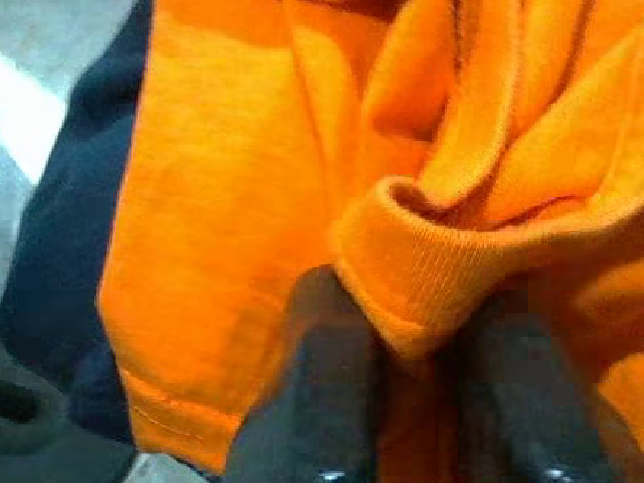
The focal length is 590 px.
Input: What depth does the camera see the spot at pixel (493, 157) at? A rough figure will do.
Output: about 8 cm
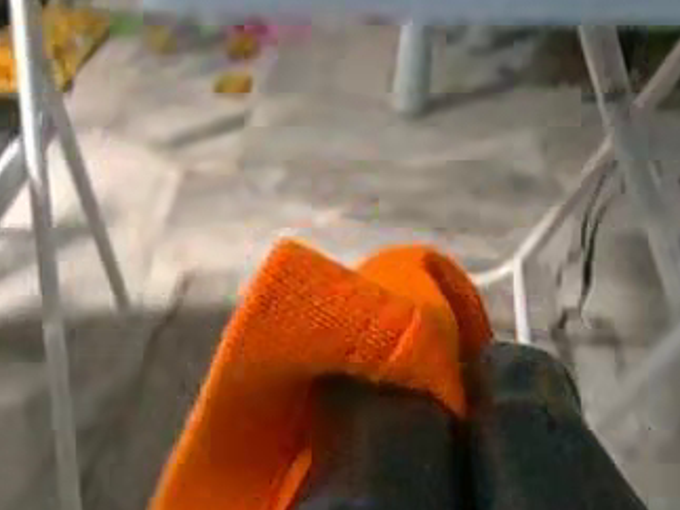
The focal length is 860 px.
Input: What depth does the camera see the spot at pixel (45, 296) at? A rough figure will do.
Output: about 97 cm
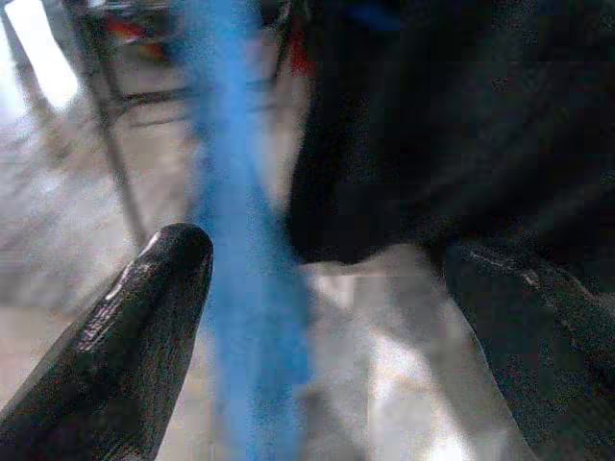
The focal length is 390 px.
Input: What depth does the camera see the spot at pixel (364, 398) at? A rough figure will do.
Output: about 77 cm
